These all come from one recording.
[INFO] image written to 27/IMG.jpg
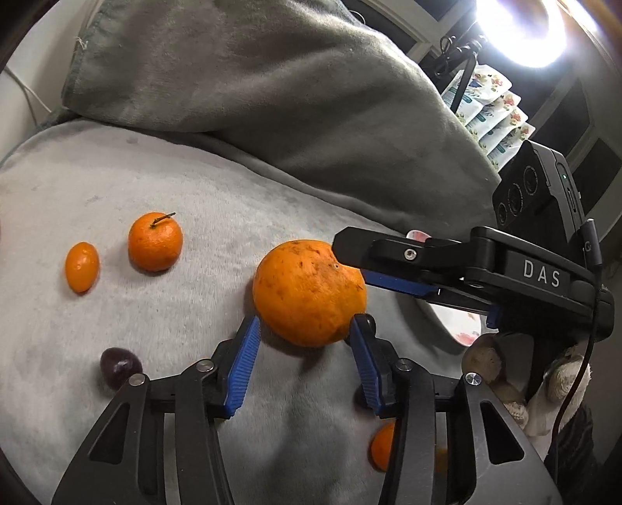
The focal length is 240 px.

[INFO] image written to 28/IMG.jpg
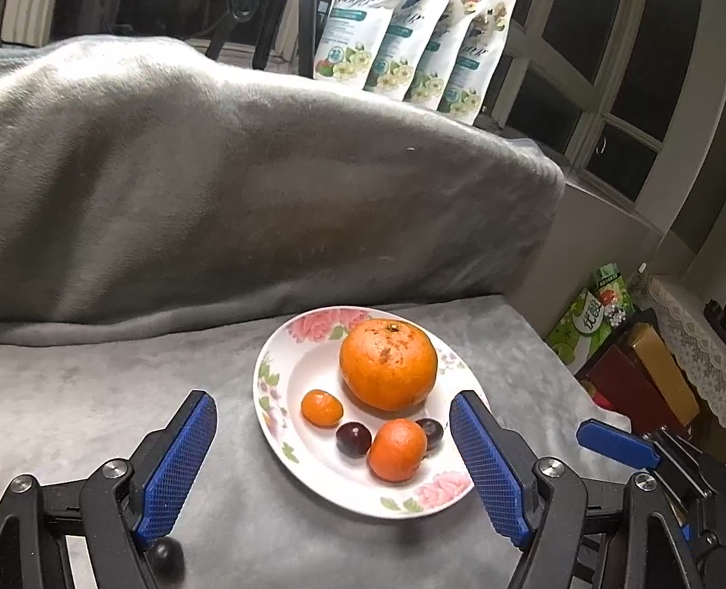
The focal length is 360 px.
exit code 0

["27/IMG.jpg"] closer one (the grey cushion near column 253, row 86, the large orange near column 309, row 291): The large orange.
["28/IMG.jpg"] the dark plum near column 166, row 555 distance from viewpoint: 13.3 centimetres.
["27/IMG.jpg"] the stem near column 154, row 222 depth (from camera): 11.8 centimetres.
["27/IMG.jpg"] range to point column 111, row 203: 13.2 centimetres.
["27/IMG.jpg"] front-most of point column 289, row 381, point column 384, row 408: Point column 384, row 408.
